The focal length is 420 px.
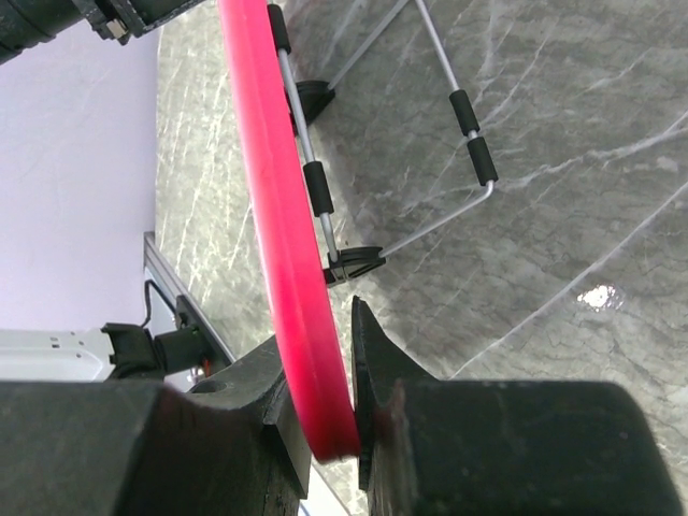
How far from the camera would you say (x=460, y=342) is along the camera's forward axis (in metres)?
0.285

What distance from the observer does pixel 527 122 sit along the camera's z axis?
232 millimetres

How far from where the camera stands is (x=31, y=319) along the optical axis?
2.521 ft

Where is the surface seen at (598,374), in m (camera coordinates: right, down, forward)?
(0.129, 0.063, 0.220)

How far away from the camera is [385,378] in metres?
0.078

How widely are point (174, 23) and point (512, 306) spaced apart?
0.601 metres

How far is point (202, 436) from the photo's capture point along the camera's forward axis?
1.73 inches

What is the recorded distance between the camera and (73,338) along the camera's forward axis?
0.513 meters

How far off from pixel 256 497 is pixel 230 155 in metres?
0.490

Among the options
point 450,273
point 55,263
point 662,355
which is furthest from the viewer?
point 55,263

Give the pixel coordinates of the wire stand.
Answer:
(474, 140)

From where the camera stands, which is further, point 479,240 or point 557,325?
point 479,240

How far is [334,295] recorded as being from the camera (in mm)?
384

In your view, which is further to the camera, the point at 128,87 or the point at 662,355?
the point at 128,87

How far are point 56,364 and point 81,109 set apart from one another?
40.7 cm

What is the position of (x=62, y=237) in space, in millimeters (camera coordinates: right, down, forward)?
(-508, -33, 732)

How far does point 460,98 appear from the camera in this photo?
0.838 ft

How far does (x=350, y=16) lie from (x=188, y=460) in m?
0.350
